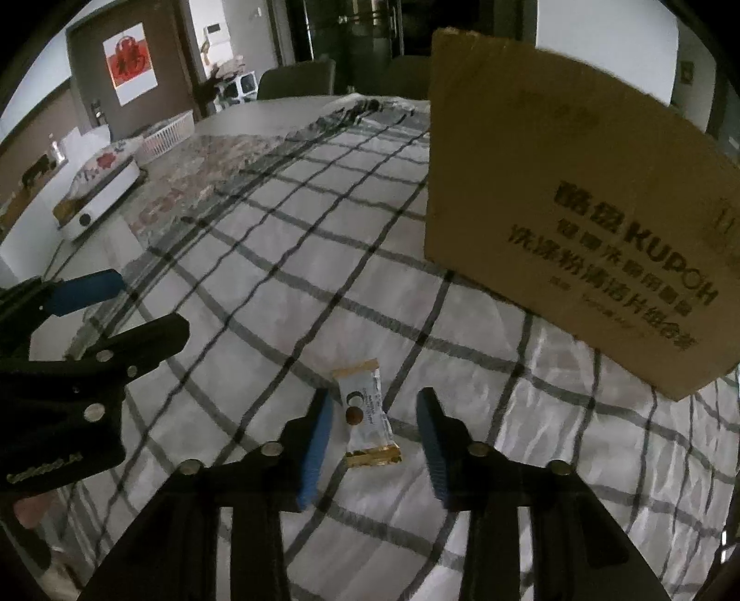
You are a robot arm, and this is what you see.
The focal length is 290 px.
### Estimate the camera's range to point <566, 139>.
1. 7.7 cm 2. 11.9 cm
1.

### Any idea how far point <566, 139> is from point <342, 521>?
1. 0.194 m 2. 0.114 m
1.

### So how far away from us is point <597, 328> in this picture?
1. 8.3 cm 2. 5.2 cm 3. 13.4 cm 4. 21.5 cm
3.

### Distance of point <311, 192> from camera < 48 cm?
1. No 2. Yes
2.

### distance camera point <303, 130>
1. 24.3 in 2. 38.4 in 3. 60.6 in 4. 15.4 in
4.

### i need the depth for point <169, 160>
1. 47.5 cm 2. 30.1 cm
1.

